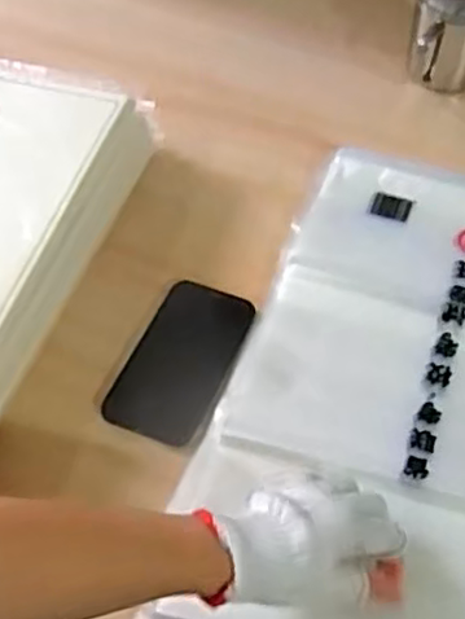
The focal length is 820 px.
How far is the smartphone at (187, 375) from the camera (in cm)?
68.3
